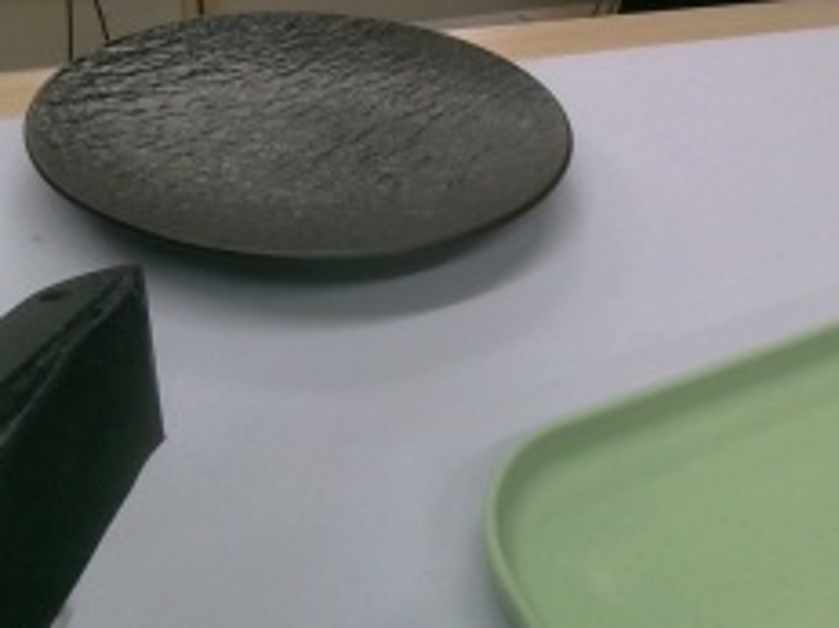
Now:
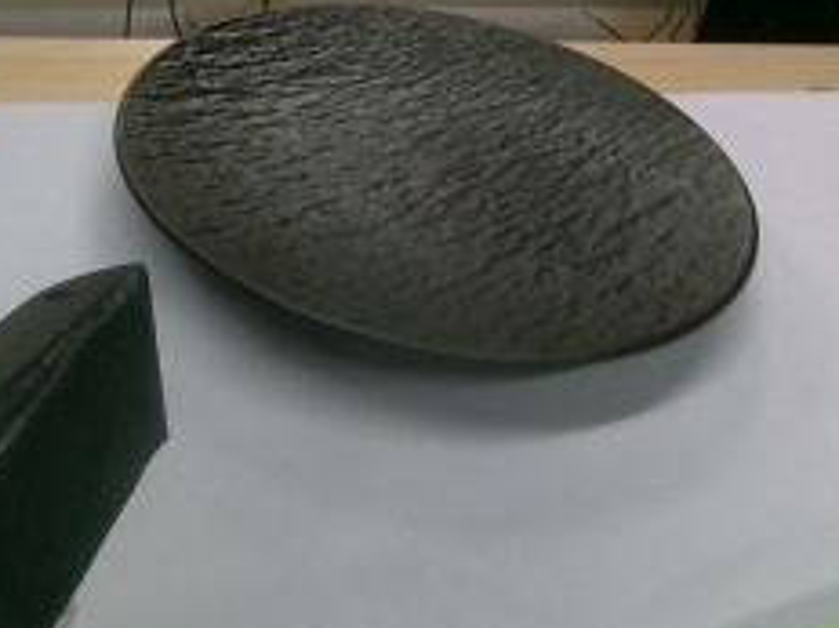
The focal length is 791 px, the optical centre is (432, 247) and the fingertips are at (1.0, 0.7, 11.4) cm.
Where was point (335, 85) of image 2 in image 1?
[222, 81]
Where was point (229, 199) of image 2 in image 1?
[125, 173]
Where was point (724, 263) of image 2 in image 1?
[540, 176]
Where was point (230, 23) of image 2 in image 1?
[124, 39]
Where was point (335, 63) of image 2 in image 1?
[221, 63]
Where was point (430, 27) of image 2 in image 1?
[304, 25]
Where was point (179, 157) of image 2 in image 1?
[82, 146]
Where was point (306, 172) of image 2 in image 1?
[194, 149]
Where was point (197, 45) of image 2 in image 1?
[96, 59]
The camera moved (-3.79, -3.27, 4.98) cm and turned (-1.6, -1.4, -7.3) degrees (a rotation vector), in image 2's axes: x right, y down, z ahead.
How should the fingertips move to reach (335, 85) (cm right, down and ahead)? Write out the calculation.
Match in image 1: (222, 81)
Lens distortion: small
Without the rotation = (222, 81) rotated by (1.6, 1.4, 7.3) degrees = (265, 35)
Parallax in x = 265 − 335 = -70 px
Pixels from centre = 265 − 432 = -167 px
Depth = (focal length × move right − pixels from centre × move ahead) / parallax = (791 × (-3.79) − (-167) × 4.98) / (-70) = (-2997.89 − (-831.66)) / (-70) = -2166.23 / (-70) = 30.9 cm
Right of the camera = (x − centre x) × depth / focal length = (335 − 432) × 30.9 / 791 = -3.8 cm
Down from the camera = (y − centre y) × depth / focal length = (85 − 247) × 30.9 / 791 = -6.3 cm
From the fingertips = (right, down, depth) − fingertips = (-3.8, -6.3, 30.9) − (1.0, 0.7, 11.4) = (-4.8, -7.0, 19.5) cm
Between the fingers? no
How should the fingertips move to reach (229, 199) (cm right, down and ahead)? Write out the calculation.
Match in image 1: (125, 173)
Lens distortion: small
Without the rotation = (125, 173) rotated by (1.6, 1.4, 7.3) degrees = (159, 114)
Parallax in y = 114 − 199 = -85 px
Pixels from centre = 114 − 247 = -133 px
Depth = (focal length × move down − pixels from centre × move ahead) / parallax = (791 × (-3.27) − (-133) × 4.98) / (-85) = (-2586.57 − (-662.34)) / (-85) = -1924.23 / (-85) = 22.6 cm
Right of the camera = (x − centre x) × depth / focal length = (229 − 432) × 22.6 / 791 = -5.8 cm
Down from the camera = (y − centre y) × depth / focal length = (199 − 247) × 22.6 / 791 = -1.4 cm
From the fingertips = (right, down, depth) − fingertips = (-5.8, -1.4, 22.6) − (1.0, 0.7, 11.4) = (-6.8, -2.1, 11.2) cm
Between the fingers? no
